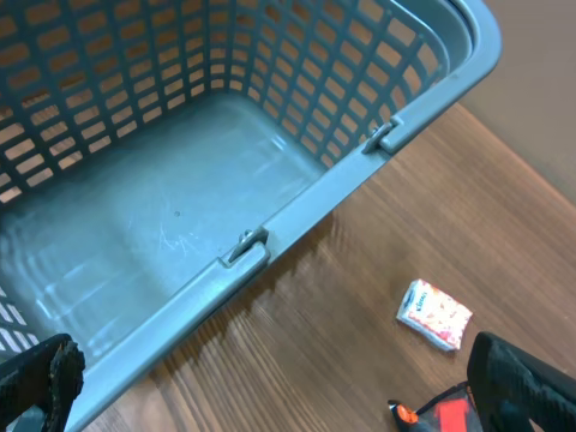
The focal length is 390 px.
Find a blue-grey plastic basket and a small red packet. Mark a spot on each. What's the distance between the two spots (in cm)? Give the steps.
Blue-grey plastic basket: pixel (135, 137), depth ≈ 47.1 cm
Small red packet: pixel (433, 313), depth ≈ 43.5 cm
Difference in the image plane ≈ 40.4 cm
Depth difference = 47.1 − 43.5 = 3.6 cm
Distance = √(difference in the image plane² + depth difference²) = √(40.4² + 3.6²) = 40.6 cm
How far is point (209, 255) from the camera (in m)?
0.43
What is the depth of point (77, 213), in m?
0.43
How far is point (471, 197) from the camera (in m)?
0.56
